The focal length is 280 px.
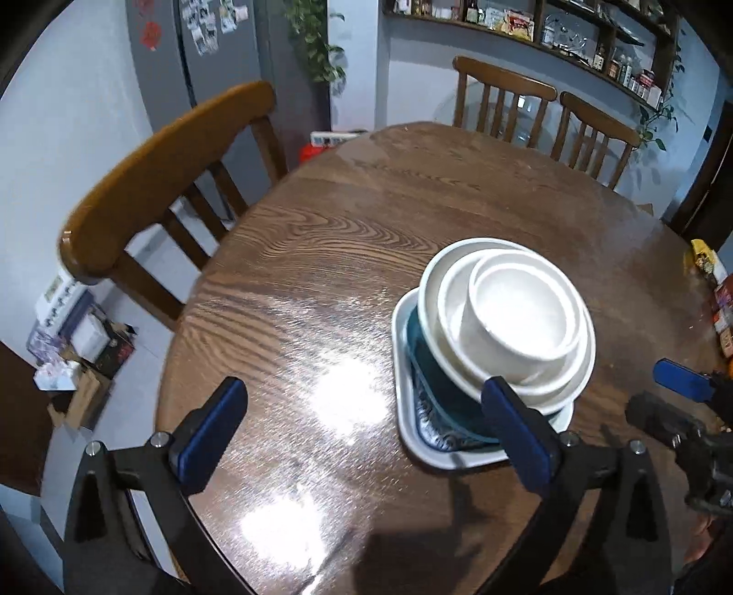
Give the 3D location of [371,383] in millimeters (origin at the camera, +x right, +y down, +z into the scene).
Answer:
(3, 61, 199)

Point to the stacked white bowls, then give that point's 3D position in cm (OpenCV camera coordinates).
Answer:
(512, 320), at (8.6, 1.2, 15.1)

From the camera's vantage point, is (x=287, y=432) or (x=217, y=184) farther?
(x=217, y=184)

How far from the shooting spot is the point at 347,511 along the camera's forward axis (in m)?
0.146

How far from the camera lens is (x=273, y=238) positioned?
284 millimetres

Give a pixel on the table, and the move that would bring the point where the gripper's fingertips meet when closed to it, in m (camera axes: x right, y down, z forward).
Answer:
(330, 238), offset (-0.038, -0.098, 0.153)

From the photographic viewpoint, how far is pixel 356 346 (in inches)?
8.48

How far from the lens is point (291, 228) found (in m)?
0.293

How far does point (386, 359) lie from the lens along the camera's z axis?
211 mm

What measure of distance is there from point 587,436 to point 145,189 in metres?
0.508

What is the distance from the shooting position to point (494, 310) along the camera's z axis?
154 mm

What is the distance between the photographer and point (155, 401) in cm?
80.5

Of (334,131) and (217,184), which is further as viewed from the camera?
(334,131)

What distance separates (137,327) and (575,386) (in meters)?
1.476

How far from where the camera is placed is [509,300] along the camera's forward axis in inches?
6.23

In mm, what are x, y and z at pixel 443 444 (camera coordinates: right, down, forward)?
(50, 96, 164)

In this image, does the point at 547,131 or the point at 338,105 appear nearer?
the point at 547,131

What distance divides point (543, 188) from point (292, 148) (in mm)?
1063

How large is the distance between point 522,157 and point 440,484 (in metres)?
0.556
